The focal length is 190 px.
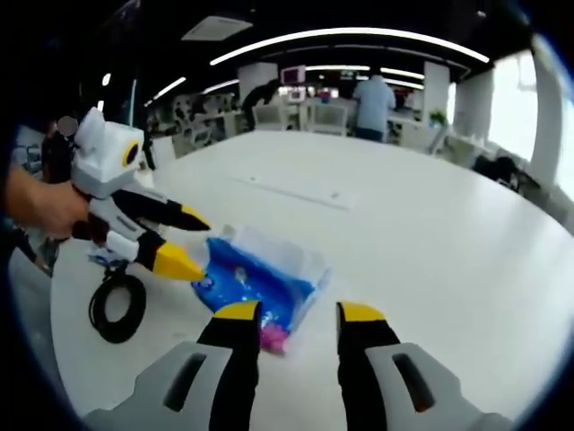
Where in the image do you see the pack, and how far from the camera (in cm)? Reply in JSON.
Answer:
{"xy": [256, 280], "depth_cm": 18.0}

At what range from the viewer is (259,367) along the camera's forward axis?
122 mm

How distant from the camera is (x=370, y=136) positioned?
2138 millimetres

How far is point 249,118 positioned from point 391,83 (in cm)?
427.6

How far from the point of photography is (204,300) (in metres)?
0.171

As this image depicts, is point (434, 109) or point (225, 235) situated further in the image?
point (434, 109)

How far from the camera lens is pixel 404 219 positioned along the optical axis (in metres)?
0.282

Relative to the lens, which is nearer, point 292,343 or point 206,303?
point 292,343

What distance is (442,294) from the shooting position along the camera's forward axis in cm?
16.1

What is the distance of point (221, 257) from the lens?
192mm

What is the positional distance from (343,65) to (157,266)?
580.6cm

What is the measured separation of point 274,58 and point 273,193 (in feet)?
19.020

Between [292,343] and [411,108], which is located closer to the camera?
[292,343]

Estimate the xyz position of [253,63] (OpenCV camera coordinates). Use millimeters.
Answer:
(-1183, -4422, 3988)

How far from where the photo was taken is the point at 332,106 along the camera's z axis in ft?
7.010

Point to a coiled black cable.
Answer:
[118,308]

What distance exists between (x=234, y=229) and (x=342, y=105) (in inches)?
98.59

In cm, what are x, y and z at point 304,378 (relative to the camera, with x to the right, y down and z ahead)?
(0.8, 13.1, 11.4)

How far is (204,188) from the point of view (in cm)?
40.7
